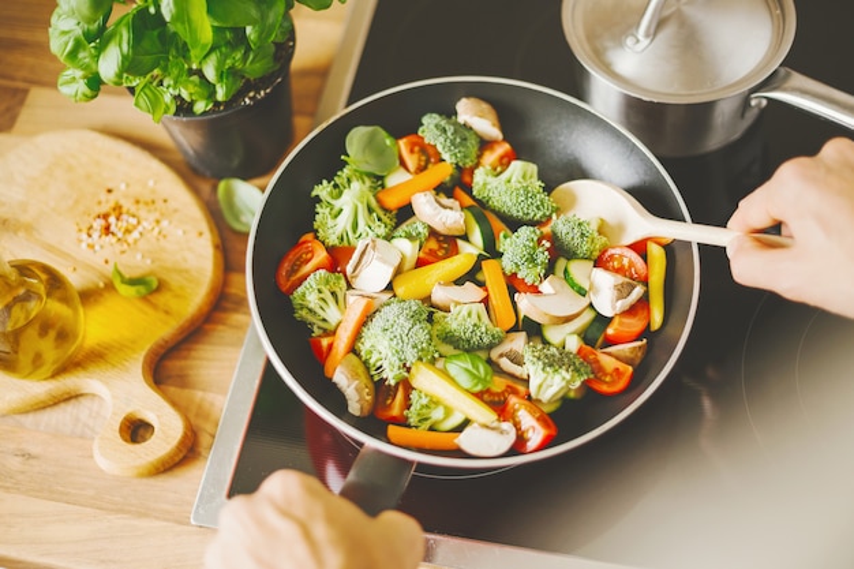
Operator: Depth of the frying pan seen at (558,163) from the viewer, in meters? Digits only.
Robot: 0.787
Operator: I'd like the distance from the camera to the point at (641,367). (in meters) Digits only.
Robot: 0.698
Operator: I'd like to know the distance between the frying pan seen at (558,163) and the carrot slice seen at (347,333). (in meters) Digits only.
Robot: 0.201
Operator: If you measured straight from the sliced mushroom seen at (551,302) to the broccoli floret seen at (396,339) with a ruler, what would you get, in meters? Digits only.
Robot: 0.102
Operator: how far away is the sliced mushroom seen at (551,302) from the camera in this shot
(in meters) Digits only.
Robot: 0.708
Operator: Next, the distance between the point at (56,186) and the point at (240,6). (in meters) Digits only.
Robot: 0.234
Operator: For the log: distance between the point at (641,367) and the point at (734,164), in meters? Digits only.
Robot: 0.186
